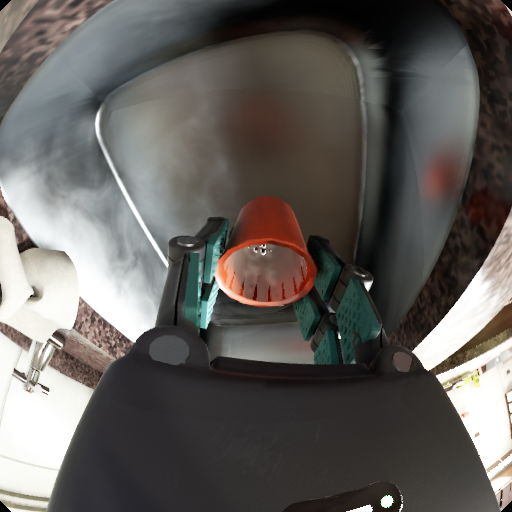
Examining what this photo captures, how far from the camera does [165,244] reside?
0.287m

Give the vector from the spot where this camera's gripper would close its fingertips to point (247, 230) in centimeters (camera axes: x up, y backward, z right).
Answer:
(2.4, 1.7, -0.9)

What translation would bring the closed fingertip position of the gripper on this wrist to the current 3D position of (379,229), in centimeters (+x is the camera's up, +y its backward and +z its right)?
(3.7, -6.1, 12.0)

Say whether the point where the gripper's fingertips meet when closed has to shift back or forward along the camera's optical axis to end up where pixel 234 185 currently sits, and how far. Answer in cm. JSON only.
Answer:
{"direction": "forward", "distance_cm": 9.4}

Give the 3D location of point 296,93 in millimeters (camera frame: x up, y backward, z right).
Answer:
(146, -151, 36)

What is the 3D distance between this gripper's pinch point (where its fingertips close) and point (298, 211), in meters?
0.137

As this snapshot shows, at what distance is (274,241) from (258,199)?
0.172 ft

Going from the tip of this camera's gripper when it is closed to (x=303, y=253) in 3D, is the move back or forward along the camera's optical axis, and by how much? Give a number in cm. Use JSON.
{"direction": "back", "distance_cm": 2.5}

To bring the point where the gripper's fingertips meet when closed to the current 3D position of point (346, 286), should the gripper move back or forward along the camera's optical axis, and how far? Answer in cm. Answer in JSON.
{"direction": "back", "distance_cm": 3.8}

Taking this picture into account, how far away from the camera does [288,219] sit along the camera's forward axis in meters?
0.124

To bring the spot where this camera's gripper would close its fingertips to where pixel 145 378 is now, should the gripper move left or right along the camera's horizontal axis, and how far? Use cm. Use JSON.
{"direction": "left", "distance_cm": 2.2}

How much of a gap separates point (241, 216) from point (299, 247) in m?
0.050

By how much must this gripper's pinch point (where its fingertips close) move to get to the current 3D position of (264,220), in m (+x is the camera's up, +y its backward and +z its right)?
(0.030, 0.013, 0.000)

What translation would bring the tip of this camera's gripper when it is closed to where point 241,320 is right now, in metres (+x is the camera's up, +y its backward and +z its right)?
(-0.122, -0.297, -0.034)

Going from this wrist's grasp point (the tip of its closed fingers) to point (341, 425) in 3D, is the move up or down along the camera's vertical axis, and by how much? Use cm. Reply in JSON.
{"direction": "down", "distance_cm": 1.7}

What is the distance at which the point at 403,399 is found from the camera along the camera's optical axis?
0.029 m

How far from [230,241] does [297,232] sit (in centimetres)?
3.8

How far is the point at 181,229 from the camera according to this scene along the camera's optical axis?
0.878 feet

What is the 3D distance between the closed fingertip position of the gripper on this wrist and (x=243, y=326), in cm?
33.9

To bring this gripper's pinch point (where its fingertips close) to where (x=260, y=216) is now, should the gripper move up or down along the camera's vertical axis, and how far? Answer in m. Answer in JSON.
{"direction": "up", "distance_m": 0.033}
